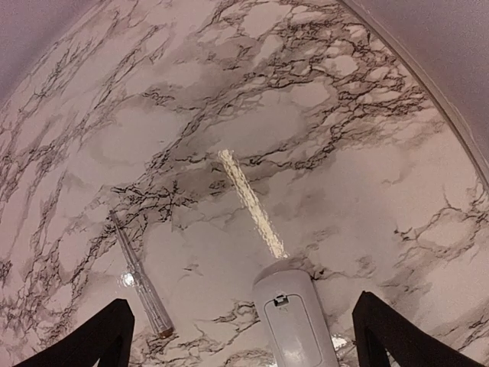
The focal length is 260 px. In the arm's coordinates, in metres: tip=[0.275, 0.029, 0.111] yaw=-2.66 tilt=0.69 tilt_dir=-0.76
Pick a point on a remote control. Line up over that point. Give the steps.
Remote control: pixel (290, 321)
Where the gripper would land: (275, 274)
Error right in the image ≈ 0.012 m
Error up in the image ≈ -0.032 m
Image right, in the arm's axes = (cos(yaw), sin(yaw)) = (cos(-2.66), sin(-2.66)) = (-0.886, -0.463)
Image up, in the arm's axes = (-sin(yaw), cos(yaw)) = (0.463, -0.886)
Move = error right * image right + error up * image up = 0.012 * (-0.886, -0.463) + (-0.032) * (0.463, -0.886) = (-0.025, 0.023) m
Target = tip + move = (0.275, 0.029) + (-0.025, 0.023) = (0.250, 0.052) m
Distance to move = sqrt((-0.025)^2 + 0.023^2) = 0.034 m
Lined up before the move (within 0.02 m)? 0.034 >= 0.02, so no
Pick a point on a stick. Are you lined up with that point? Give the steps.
Stick: pixel (141, 279)
Where the gripper would land: (275, 274)
Error right in the image ≈ -0.125 m
Error up in the image ≈ -0.014 m
Image right, in the arm's axes = (cos(yaw), sin(yaw)) = (cos(-2.66), sin(-2.66)) = (-0.886, -0.463)
Image up, in the arm's axes = (-sin(yaw), cos(yaw)) = (0.463, -0.886)
Move = error right * image right + error up * image up = -0.125 * (-0.886, -0.463) + (-0.014) * (0.463, -0.886) = (0.104, 0.070) m
Target = tip + move = (0.275, 0.029) + (0.104, 0.070) = (0.379, 0.099) m
Distance to move = sqrt(0.104^2 + 0.070^2) = 0.125 m
Lined up (within 0.02 m)? 0.125 >= 0.02, so no
